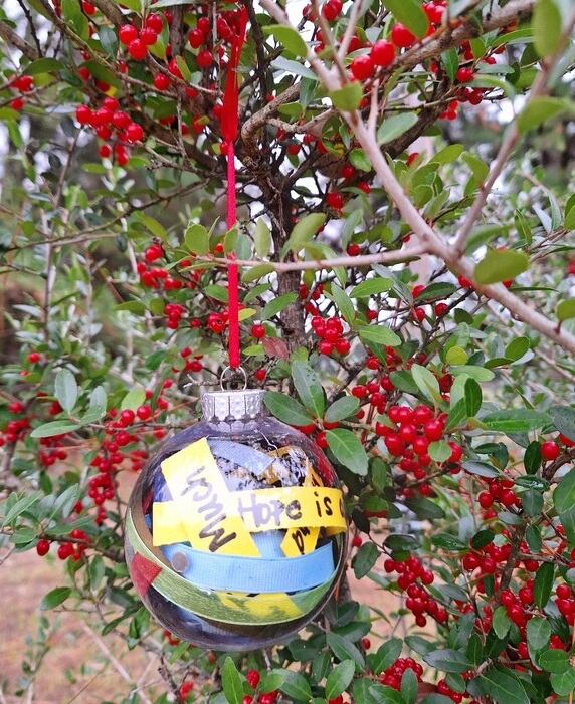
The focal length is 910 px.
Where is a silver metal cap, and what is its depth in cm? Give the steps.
Location: (233, 405)
Edges: (202, 406), (263, 404)
Apparent size = √((263 − 202)² + (406 − 404)²) = 61 px
Actual size ≈ 2.3 cm
Distance = focal length × actual size / apparent size = 910 × 2.3 / 61 = 34.3 cm
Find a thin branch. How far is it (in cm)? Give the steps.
Location: (323, 262)
Edges: (194, 260), (423, 252)
Apparent size = √((423 − 194)² + (260 − 252)²) = 229 px
Actual size ≈ 7.1 cm
Distance = focal length × actual size / apparent size = 910 × 7.1 / 229 = 28.2 cm
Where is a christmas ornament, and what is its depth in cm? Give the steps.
Location: (236, 528)
Edges: (226, 649), (246, 392)
Apparent size = √((246 − 226)² + (649 − 392)²) = 258 px
Actual size ≈ 9.2 cm
Distance = focal length × actual size / apparent size = 910 × 9.2 / 258 = 32.4 cm
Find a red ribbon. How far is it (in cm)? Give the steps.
Location: (230, 139)
Edges: (233, 368), (242, 6)
Apparent size = √((242 − 233)² + (368 − 6)²) = 362 px
Actual size ≈ 14.5 cm
Distance = focal length × actual size / apparent size = 910 × 14.5 / 362 = 36.5 cm
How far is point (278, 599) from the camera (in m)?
0.321
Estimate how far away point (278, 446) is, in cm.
33.5
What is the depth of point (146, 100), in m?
0.475
